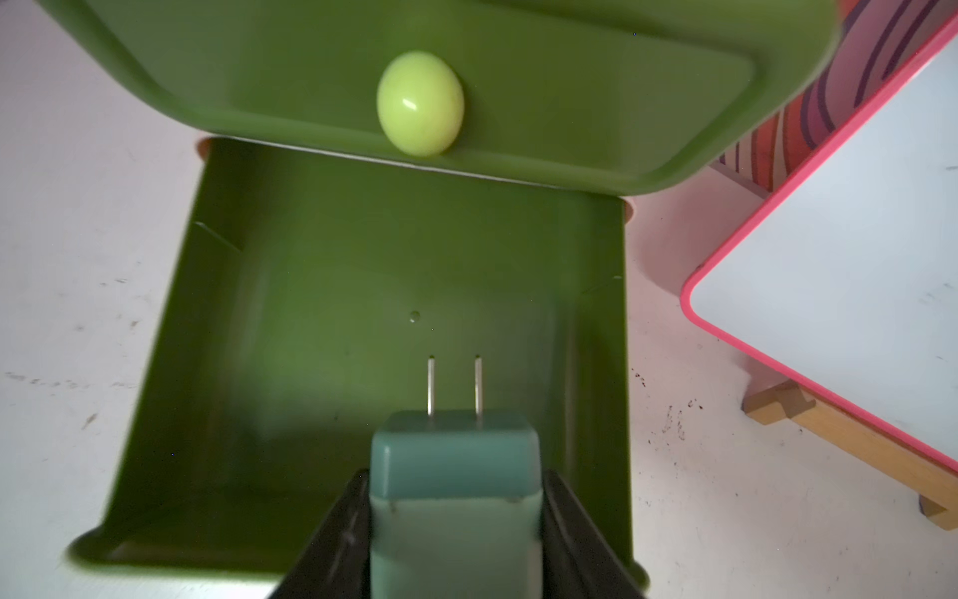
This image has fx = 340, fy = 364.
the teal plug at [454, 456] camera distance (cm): 7.3
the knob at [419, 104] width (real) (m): 0.024
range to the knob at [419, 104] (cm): 8.8
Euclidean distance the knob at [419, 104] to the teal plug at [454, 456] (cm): 8.2
